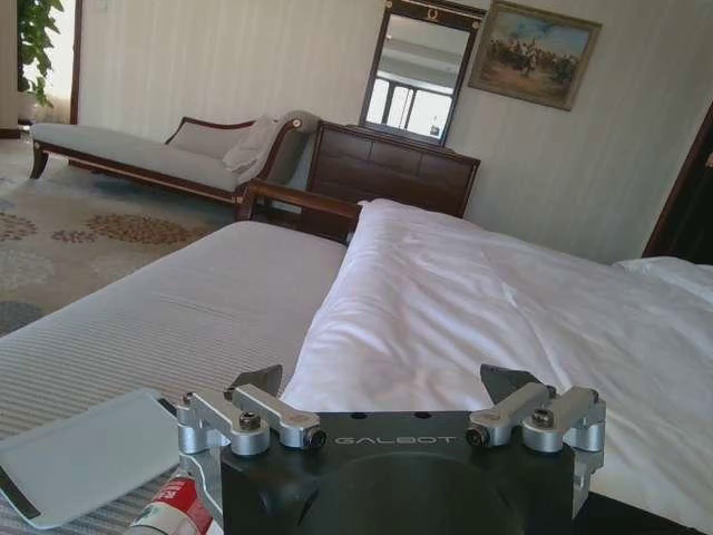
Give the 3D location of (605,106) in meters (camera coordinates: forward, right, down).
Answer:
(3.296, 1.861, -1.259)

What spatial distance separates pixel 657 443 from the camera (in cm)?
45.0

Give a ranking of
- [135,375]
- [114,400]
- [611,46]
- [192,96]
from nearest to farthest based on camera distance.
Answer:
[114,400]
[135,375]
[611,46]
[192,96]

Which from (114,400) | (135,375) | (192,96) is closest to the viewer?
(114,400)

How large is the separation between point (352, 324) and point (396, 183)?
2.658 metres

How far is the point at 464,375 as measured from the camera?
509 millimetres

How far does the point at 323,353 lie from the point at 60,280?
5.689ft

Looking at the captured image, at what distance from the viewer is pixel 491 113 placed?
3.386m

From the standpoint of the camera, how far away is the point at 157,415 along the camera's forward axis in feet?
1.821

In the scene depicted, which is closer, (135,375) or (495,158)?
(135,375)

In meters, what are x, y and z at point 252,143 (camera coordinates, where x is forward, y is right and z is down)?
(3.124, -0.760, -0.925)

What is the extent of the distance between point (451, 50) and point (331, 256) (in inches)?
99.59

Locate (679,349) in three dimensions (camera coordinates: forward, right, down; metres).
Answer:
(0.796, 0.584, 0.139)

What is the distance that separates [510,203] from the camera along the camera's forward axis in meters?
3.555

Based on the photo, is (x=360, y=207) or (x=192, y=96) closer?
(x=360, y=207)

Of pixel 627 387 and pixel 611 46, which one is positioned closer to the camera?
pixel 627 387

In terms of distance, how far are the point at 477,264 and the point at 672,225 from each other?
3202 millimetres

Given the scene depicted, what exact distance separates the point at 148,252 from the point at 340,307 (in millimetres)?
1978

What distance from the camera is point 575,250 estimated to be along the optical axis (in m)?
3.609

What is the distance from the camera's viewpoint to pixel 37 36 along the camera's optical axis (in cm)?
439.7

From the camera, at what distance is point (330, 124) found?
3057 millimetres

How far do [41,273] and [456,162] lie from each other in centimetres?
247.5

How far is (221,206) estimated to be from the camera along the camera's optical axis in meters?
3.556
